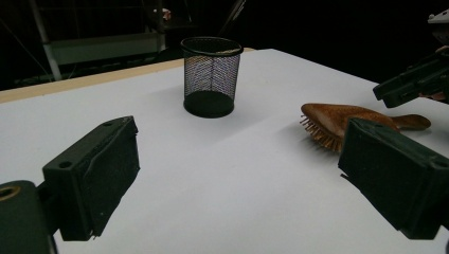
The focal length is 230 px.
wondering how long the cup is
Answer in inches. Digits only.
5.0
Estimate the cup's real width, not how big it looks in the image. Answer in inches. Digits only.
3.0
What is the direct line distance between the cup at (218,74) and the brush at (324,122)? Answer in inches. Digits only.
6.0
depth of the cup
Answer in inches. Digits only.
12.4
